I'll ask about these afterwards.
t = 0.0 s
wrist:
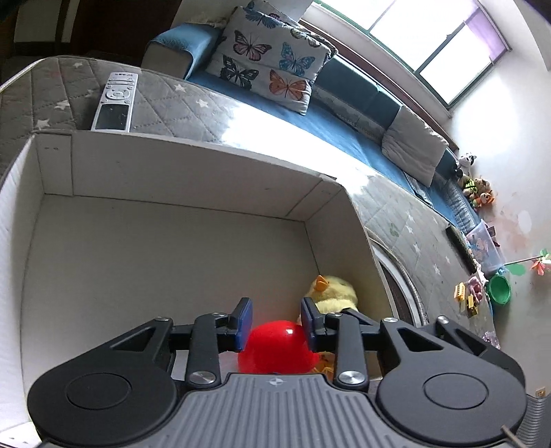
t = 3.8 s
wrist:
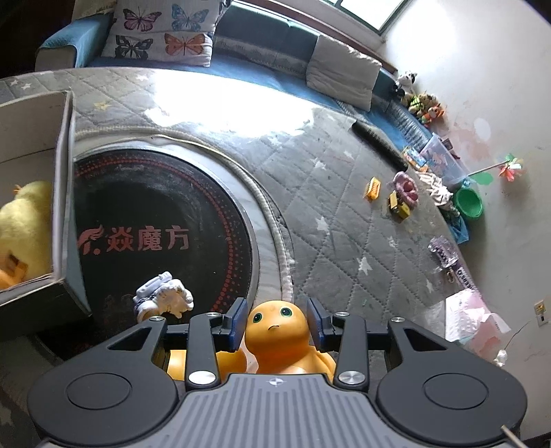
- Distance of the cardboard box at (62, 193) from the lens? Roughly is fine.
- Looks like 11 cm.
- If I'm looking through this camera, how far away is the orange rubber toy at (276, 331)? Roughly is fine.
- Looks like 14 cm.
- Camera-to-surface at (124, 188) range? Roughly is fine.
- Close to 21 cm.
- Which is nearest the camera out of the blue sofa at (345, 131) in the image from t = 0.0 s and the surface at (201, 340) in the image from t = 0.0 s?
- Pretty sure it's the surface at (201, 340) in the image from t = 0.0 s.
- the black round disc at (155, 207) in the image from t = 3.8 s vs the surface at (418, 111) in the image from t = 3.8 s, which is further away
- The surface at (418, 111) in the image from t = 3.8 s, by depth.
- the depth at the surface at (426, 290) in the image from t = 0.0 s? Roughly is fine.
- I'd say 37 cm.
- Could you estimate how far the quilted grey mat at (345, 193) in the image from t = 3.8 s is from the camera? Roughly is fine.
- It's roughly 35 cm from the lens.
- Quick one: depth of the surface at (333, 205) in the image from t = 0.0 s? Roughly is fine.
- Looks like 25 cm.
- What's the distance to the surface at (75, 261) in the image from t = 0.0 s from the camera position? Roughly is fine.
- The surface at (75, 261) in the image from t = 0.0 s sits about 14 cm away.
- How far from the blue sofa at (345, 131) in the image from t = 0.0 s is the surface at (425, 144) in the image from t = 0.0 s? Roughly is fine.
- I'd say 76 cm.
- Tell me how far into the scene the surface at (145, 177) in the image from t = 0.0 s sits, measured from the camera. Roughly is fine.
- 17 cm, roughly.
